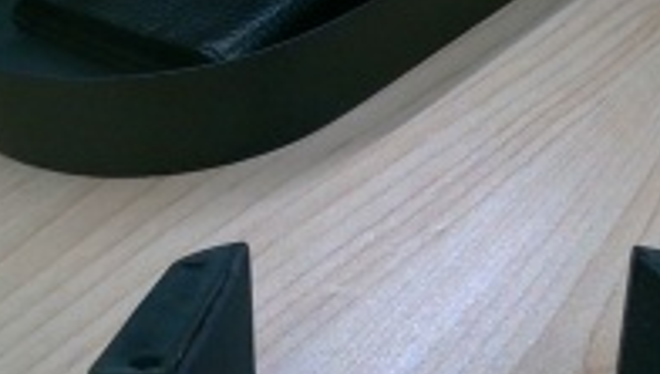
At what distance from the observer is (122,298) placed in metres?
0.16

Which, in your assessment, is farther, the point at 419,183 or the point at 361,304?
the point at 419,183

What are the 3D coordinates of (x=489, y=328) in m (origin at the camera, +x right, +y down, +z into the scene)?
(0.034, 0.030, 0.151)

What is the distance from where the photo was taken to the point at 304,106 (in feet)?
0.63

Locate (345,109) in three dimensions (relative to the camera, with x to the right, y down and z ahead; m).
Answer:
(0.004, -0.021, 0.202)

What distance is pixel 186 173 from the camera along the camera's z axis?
19.1 cm

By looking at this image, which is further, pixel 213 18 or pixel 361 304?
pixel 213 18

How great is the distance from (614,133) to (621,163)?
0.01 m

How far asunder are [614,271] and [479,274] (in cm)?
3.0

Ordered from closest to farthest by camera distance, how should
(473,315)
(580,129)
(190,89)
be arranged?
(473,315) < (190,89) < (580,129)

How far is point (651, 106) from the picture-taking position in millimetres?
200

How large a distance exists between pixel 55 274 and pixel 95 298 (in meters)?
0.01

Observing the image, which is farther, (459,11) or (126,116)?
(459,11)

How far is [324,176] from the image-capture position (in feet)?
0.61

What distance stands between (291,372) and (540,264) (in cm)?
6.1

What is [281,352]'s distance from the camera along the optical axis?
15.0 cm

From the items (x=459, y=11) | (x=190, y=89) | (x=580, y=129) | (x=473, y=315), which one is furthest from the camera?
(x=459, y=11)

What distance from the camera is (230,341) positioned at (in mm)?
88

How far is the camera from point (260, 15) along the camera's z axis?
20.3 cm

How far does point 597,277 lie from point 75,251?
12.1 centimetres

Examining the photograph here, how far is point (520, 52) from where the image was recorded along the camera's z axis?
0.22m

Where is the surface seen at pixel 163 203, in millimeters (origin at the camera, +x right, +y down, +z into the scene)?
(-41, 5, 184)

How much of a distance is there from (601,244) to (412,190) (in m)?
0.05
